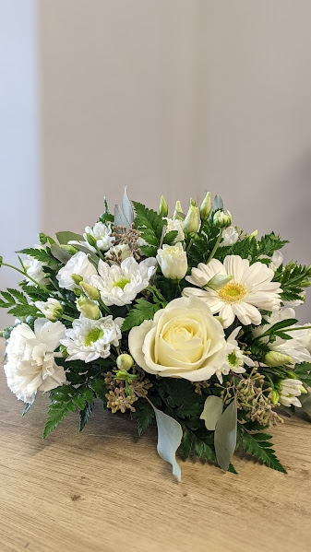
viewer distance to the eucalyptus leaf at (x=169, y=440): 64.8 cm
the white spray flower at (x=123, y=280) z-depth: 68.3 cm
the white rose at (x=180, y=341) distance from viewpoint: 63.8 cm
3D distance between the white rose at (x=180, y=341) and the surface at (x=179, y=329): 1.3 cm
